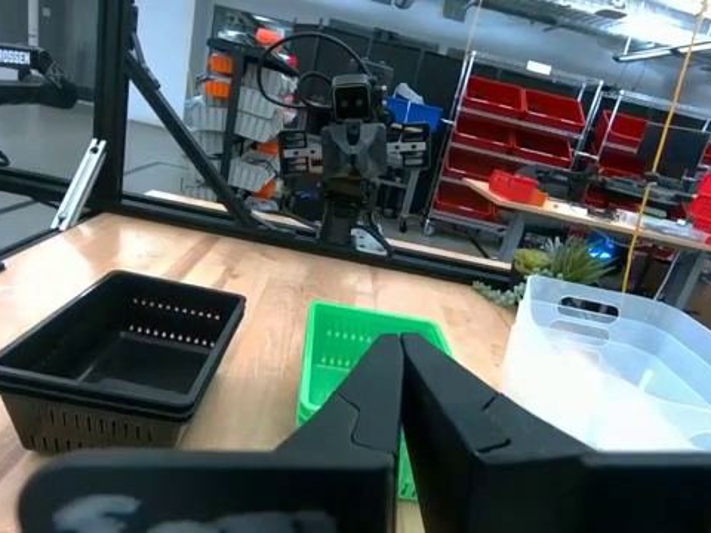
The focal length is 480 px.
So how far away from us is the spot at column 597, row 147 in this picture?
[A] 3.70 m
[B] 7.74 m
A
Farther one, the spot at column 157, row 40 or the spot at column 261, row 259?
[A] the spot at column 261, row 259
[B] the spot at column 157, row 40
B
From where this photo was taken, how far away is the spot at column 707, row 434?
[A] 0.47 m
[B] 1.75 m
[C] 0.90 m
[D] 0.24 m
D
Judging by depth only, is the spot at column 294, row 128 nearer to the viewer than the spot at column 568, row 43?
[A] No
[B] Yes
B
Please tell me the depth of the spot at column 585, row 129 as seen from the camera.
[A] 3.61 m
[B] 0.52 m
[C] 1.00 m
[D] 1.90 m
A
